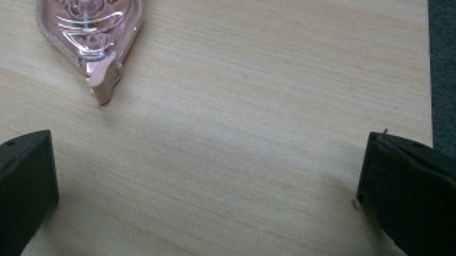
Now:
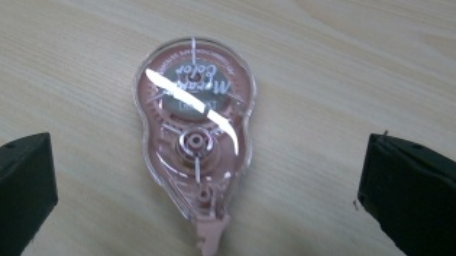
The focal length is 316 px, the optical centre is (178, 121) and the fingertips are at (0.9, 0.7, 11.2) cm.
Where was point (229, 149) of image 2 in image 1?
[121, 9]
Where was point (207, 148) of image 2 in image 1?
[95, 2]
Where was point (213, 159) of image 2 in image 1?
[104, 16]
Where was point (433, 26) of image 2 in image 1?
out of view
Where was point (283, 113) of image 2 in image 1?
out of view
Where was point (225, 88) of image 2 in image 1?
out of view
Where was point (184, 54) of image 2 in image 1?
out of view
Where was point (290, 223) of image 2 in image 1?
[185, 69]
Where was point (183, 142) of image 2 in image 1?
out of view
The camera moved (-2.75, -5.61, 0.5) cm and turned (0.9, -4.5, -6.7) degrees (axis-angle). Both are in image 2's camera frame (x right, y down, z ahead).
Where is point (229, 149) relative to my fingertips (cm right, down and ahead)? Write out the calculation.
In image 1: (121, 9)
Lens distortion: small
With the camera's turn undone = (121, 9) rotated by (-0.9, 4.5, 6.7) degrees = (159, 11)
Shift in y = 11 - 149 = -138 px
Pixels from centre = 11 - 121 = -110 px
Depth = (focal length · move down - pixels from centre · move ahead) / shift = (316 · (-5.61) - (-110) · 0.5) / (-138) = (-1772.76 - (-55)) / (-138) = -1717.76 / (-138) = 12.4 cm
Right of the camera = (x - centre x) · depth / focal length = (229 - 178) · 12.4 / 316 = 2.0 cm
Down from the camera = (y - centre y) · depth / focal length = (149 - 121) · 12.4 / 316 = 1.1 cm
From the fingertips = (right, down, depth) - fingertips = (2.0, 1.1, 12.4) - (0.9, 0.7, 11.2) = (1.1, 0.4, 1.2) cm
Between the fingers? maybe
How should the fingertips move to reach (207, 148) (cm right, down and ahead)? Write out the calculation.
In image 1: (95, 2)
Lens distortion: small
With the camera's turn undone = (95, 2) rotated by (-0.9, 4.5, 6.7) degrees = (135, 2)
Shift in y = 2 - 148 = -146 px
Pixels from centre = 2 - 121 = -119 px
Depth = (focal length · move down - pixels from centre · move ahead) / shift = (316 · (-5.61) - (-119) · 0.5) / (-146) = (-1772.76 - (-59.5)) / (-146) = -1713.26 / (-146) = 11.7 cm
Right of the camera = (x - centre x) · depth / focal length = (207 - 178) · 11.7 / 316 = 1.1 cm
Down from the camera = (y - centre y) · depth / focal length = (148 - 121) · 11.7 / 316 = 1.0 cm
From the fingertips = (right, down, depth) - fingertips = (1.1, 1.0, 11.7) - (0.9, 0.7, 11.2) = (0.2, 0.3, 0.5) cm
Between the fingers? yes
